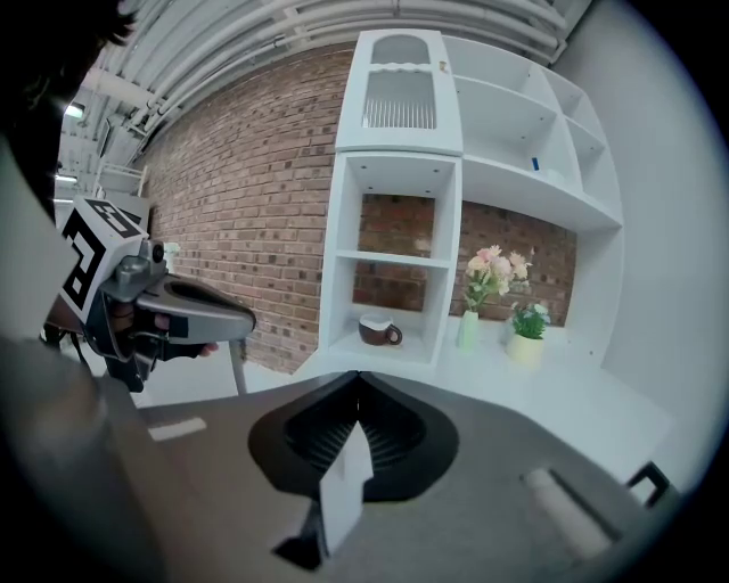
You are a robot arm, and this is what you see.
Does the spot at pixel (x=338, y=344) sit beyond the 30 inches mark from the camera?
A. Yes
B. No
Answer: B. No
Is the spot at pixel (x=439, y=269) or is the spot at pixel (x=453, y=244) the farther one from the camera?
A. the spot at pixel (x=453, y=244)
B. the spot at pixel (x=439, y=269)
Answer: B. the spot at pixel (x=439, y=269)
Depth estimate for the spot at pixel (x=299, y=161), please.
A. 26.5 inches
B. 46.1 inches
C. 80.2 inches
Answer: A. 26.5 inches
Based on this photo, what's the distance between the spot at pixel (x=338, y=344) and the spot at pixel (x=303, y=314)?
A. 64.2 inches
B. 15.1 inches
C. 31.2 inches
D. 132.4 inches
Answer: B. 15.1 inches
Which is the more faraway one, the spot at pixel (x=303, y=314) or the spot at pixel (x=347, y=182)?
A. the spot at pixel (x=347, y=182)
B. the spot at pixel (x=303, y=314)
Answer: B. the spot at pixel (x=303, y=314)
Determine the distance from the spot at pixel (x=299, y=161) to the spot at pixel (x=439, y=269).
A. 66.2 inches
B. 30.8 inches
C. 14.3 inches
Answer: B. 30.8 inches
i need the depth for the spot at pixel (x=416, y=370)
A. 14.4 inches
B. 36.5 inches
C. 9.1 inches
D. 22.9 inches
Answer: A. 14.4 inches
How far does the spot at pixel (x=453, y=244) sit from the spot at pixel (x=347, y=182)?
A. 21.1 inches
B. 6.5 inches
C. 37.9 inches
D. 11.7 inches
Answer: D. 11.7 inches
